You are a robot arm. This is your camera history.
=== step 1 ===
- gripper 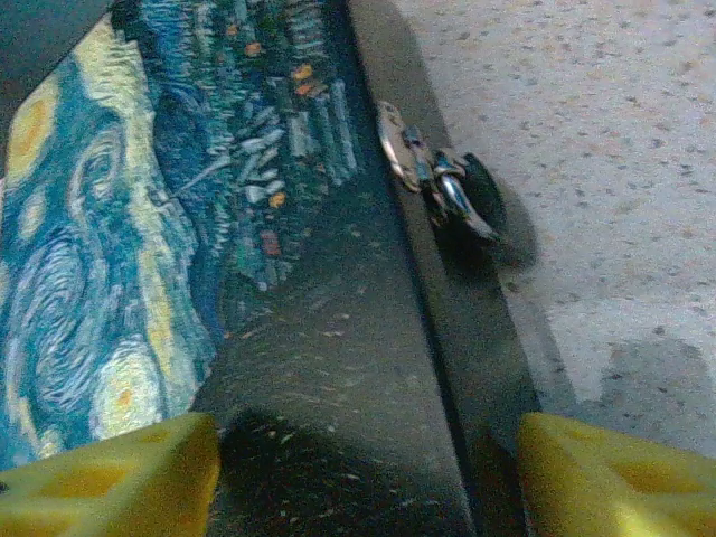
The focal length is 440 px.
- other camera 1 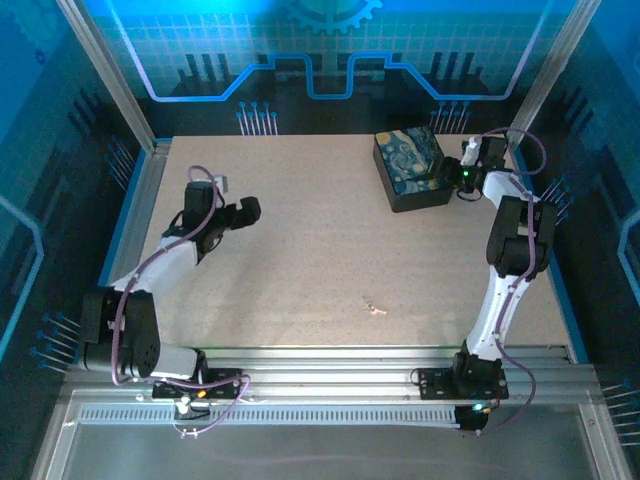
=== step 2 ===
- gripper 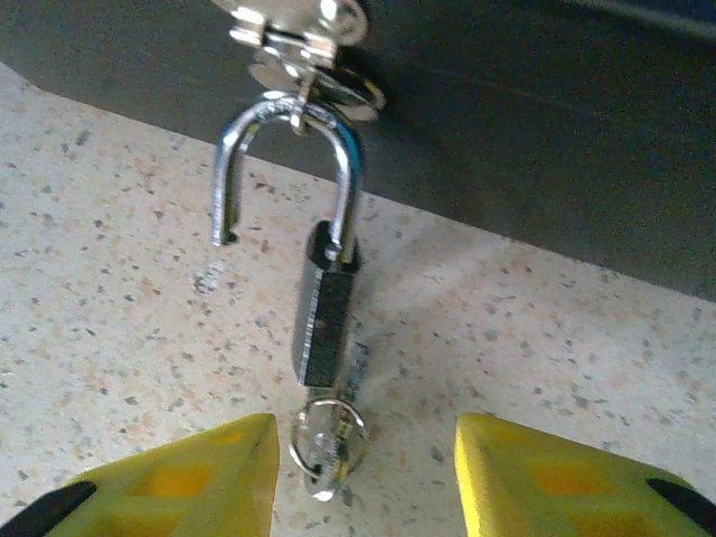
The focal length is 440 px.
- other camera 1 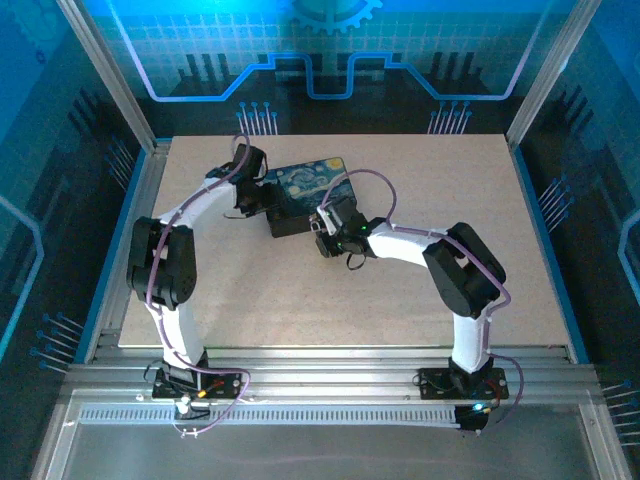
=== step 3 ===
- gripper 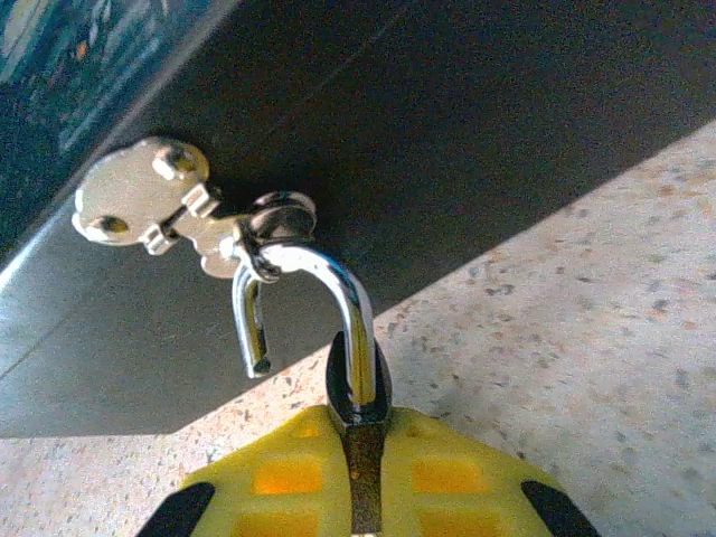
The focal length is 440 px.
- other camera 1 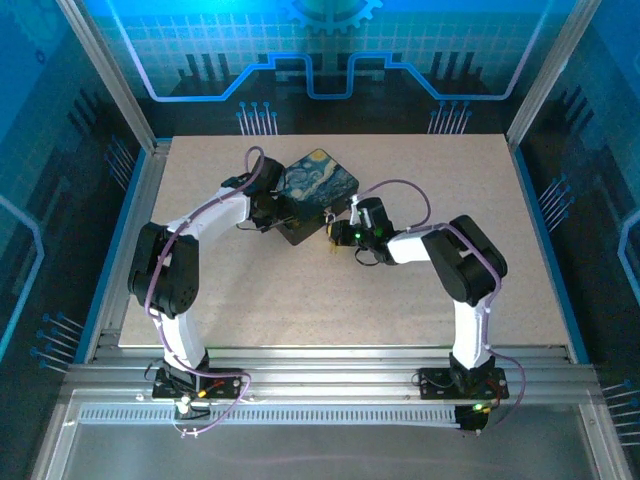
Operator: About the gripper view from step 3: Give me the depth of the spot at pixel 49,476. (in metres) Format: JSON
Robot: {"estimate_m": 0.213}
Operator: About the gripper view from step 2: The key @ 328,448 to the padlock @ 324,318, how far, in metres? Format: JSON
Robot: {"estimate_m": 0.046}
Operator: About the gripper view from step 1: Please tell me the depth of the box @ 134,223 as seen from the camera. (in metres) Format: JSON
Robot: {"estimate_m": 0.132}
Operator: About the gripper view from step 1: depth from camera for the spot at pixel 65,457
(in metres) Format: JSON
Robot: {"estimate_m": 0.072}
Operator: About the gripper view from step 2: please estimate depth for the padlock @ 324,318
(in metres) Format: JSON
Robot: {"estimate_m": 0.092}
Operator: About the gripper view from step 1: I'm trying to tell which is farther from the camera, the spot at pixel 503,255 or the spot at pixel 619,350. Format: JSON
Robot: {"estimate": "spot at pixel 503,255"}
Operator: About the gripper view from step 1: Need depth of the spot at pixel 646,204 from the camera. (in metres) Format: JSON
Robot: {"estimate_m": 0.132}
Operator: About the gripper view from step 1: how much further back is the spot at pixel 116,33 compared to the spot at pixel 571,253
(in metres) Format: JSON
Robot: {"estimate_m": 0.022}
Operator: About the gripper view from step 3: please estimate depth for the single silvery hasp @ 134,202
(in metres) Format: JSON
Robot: {"estimate_m": 0.061}
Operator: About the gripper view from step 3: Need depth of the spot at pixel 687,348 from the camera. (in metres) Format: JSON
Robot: {"estimate_m": 0.082}
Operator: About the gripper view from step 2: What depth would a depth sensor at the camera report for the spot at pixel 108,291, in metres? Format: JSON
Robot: {"estimate_m": 0.131}
